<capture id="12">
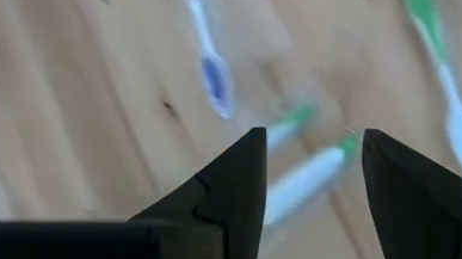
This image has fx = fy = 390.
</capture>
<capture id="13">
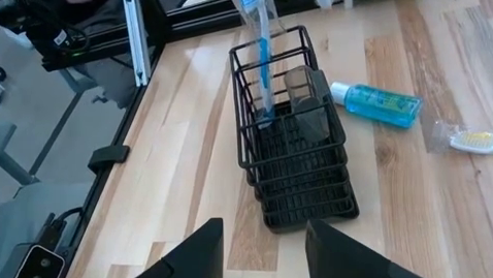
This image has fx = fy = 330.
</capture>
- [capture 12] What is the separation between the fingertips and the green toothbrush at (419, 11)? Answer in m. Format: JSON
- {"answer_m": 0.118}
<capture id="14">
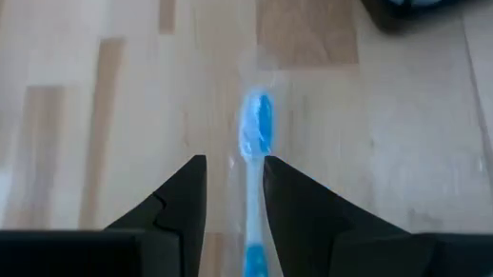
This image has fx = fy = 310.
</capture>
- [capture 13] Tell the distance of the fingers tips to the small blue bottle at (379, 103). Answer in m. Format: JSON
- {"answer_m": 0.274}
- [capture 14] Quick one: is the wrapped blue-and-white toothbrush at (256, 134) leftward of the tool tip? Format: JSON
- {"answer": false}
